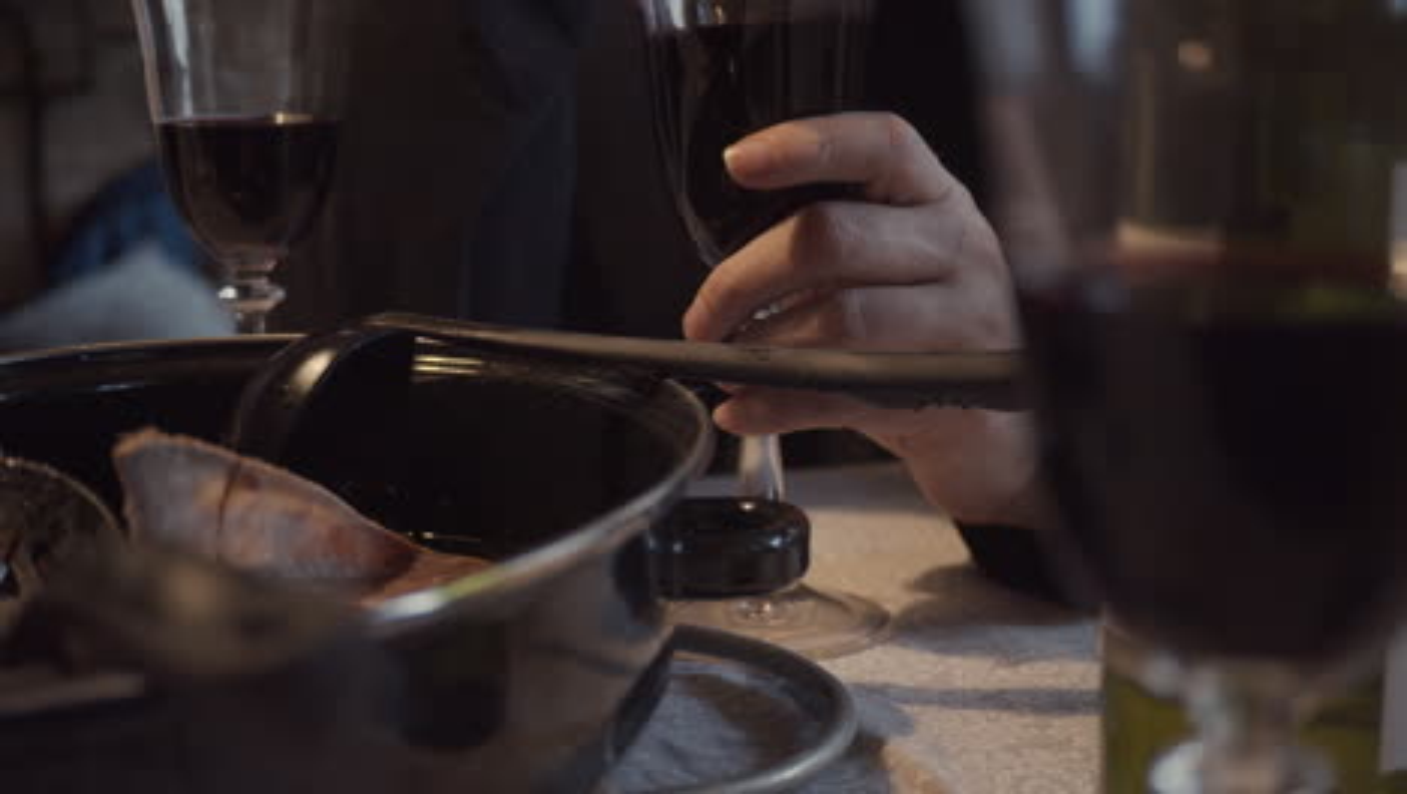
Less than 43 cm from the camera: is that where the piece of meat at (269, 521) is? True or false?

false

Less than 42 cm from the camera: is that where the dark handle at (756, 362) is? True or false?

false

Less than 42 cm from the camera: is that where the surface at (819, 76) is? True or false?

false

